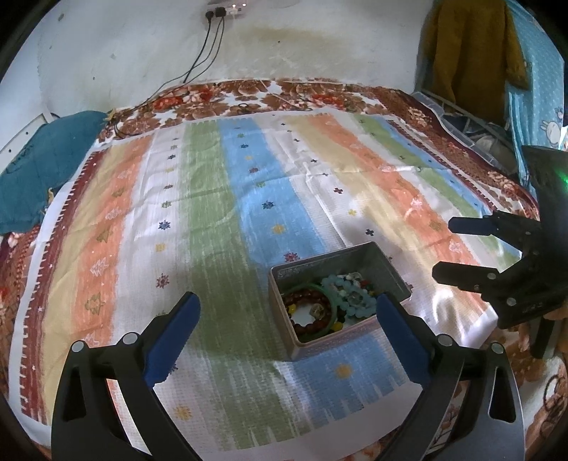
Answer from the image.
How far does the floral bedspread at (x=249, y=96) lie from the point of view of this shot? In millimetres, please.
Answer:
765 millimetres
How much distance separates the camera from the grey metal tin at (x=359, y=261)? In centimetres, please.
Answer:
28.7 centimetres
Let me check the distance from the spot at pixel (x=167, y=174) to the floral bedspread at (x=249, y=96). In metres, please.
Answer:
0.565 metres
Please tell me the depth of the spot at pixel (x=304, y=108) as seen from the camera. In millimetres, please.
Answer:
757 millimetres
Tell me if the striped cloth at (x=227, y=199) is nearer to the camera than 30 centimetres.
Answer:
no
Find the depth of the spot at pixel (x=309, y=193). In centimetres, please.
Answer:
41.2 centimetres
